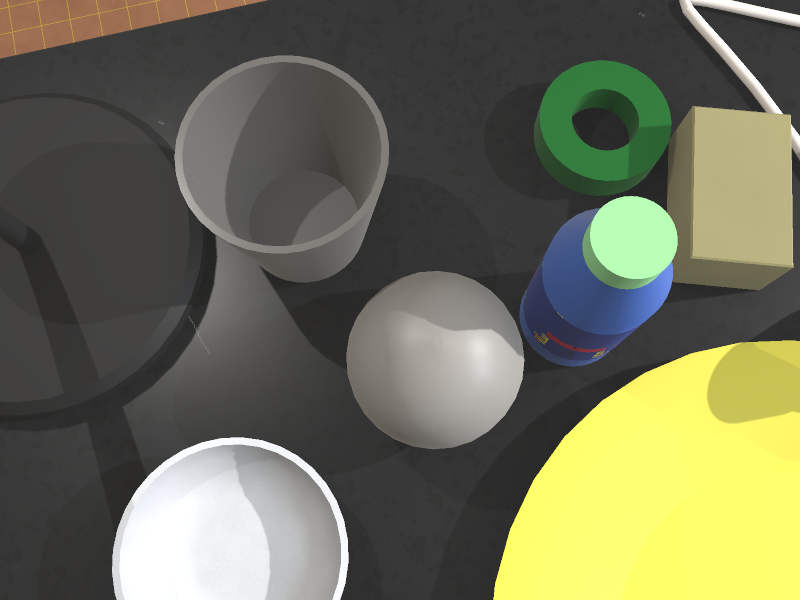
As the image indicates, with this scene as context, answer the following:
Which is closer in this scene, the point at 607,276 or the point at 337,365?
the point at 607,276

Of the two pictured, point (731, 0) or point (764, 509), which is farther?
point (731, 0)

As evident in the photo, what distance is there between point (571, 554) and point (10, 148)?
31.7 cm

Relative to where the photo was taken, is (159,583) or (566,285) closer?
(566,285)

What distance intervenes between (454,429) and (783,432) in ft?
0.513

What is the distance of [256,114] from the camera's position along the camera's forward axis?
1.233 feet

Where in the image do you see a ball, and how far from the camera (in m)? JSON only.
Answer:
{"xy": [435, 360], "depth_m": 0.330}

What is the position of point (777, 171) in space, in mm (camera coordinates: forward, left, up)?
(387, -168, 57)

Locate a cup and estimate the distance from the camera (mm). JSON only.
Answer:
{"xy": [284, 164], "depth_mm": 417}

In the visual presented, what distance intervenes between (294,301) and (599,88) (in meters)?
0.178

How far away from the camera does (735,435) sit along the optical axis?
387 mm

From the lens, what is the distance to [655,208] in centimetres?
30.2

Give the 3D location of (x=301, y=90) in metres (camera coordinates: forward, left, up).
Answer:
(0.366, 0.041, 0.088)

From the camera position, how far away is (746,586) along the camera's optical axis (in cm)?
37.6

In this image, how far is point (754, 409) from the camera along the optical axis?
0.387 meters

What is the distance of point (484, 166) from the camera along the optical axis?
43.0cm

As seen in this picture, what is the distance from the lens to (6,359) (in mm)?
387

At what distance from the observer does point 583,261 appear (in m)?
0.313

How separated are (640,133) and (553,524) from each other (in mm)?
186
